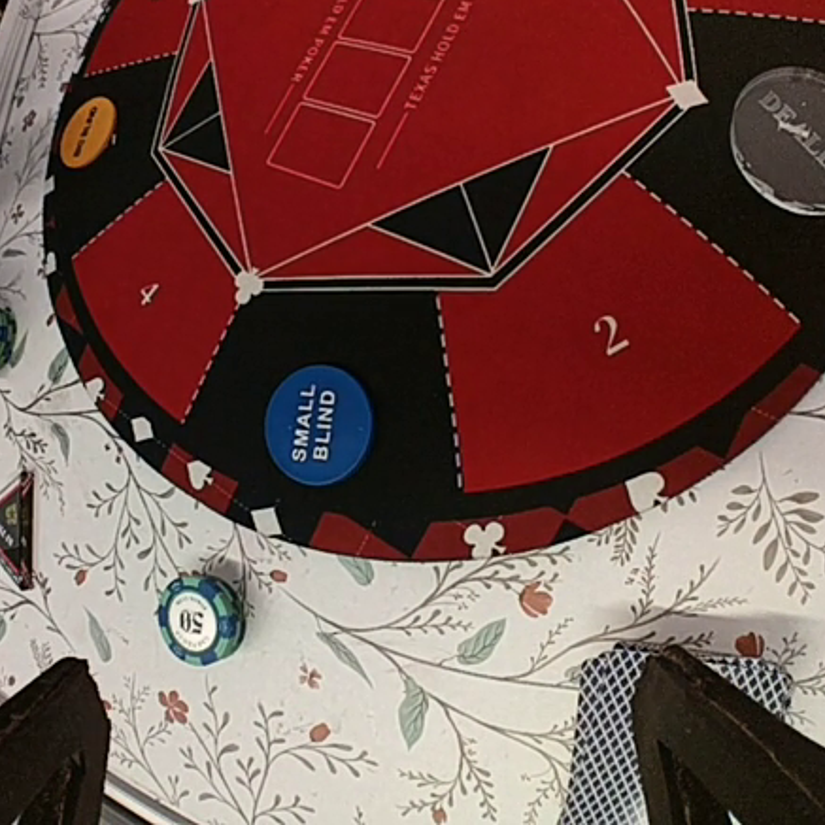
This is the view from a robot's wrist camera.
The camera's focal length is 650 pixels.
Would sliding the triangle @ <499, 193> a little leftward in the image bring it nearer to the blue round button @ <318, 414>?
yes
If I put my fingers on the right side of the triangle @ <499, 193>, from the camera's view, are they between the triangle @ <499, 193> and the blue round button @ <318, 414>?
no
